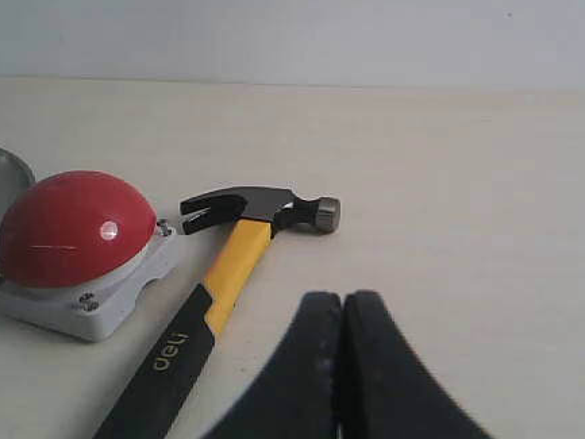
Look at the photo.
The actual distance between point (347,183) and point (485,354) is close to 7.8 inches.
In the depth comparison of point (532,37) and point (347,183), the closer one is point (347,183).
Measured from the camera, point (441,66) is 26.3 inches away.
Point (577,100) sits 25.3 inches from the camera.
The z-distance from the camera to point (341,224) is 19.2 inches.
